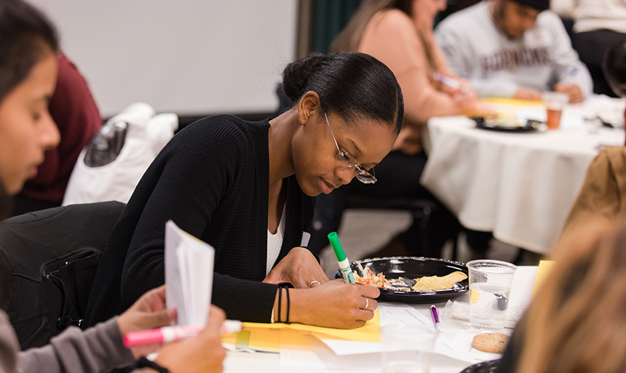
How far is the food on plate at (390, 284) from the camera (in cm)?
287.1
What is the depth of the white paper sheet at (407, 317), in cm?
262.7
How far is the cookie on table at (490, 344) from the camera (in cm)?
262.9
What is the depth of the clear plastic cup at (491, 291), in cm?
271.1
